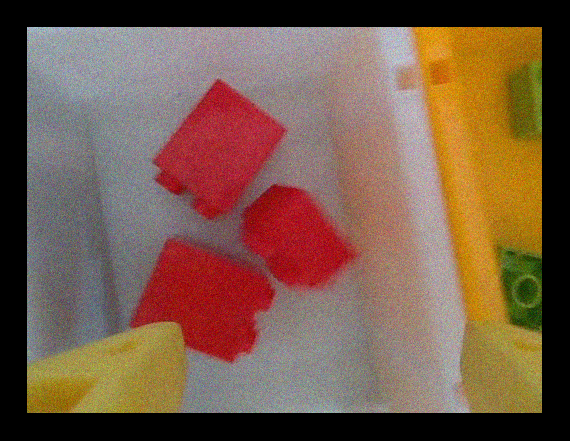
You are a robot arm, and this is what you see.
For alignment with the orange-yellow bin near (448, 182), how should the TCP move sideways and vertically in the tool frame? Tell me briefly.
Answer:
Approximately 0.036 metres to the right and 0.012 metres up.
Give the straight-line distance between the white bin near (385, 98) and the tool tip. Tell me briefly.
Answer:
My estimate: 0.073 metres.
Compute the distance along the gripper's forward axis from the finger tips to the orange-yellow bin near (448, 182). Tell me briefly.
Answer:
Approx. 0.047 metres.
